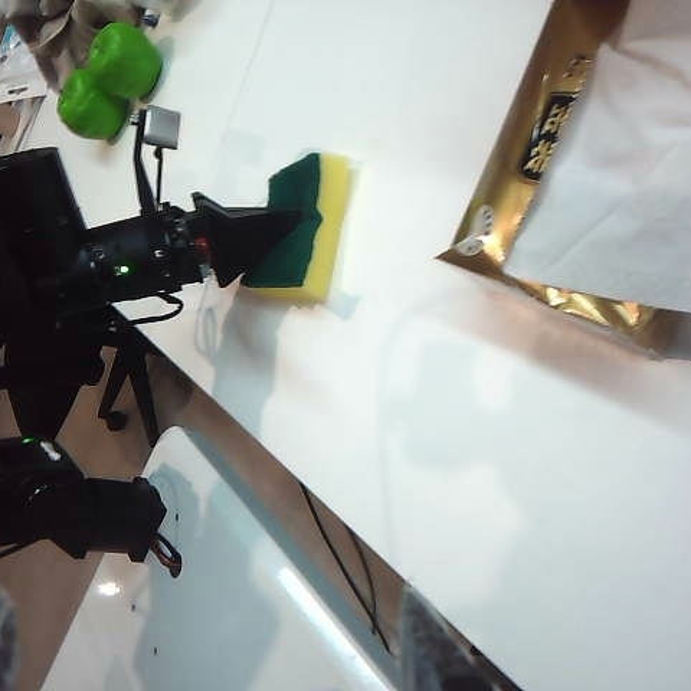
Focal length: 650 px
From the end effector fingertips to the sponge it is 412 millimeters.
